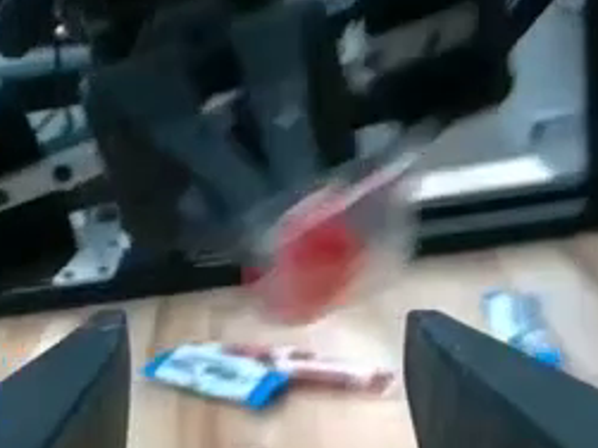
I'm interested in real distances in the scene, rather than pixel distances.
* **the spot at pixel (220, 153) → the spot at pixel (153, 361) length:** 13.7 inches
* **the spot at pixel (518, 334) depth (from camera):** 19.4 inches
* **the spot at pixel (351, 53) z-depth:** 9.4 inches
* **the spot at pixel (315, 282) distance from lens:** 6.6 inches
* **d(the spot at pixel (34, 194), the spot at pixel (596, 220)):** 19.8 inches
